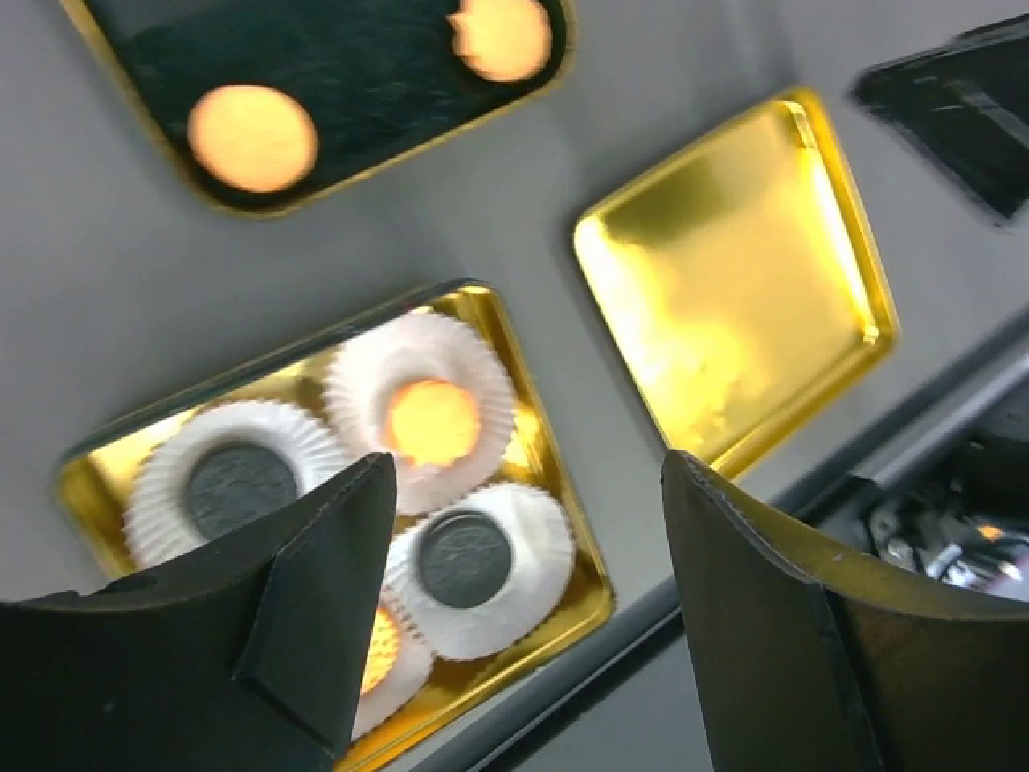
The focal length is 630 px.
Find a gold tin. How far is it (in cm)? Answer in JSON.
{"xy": [145, 116], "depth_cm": 23.8}
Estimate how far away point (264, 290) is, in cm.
26.8
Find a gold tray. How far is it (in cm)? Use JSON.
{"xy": [730, 264], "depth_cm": 35.7}
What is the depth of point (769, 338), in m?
0.376
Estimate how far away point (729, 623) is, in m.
0.099
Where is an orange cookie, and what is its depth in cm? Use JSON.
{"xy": [251, 135], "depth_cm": 24.8}
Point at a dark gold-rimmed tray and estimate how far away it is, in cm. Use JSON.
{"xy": [383, 87], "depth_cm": 27.3}
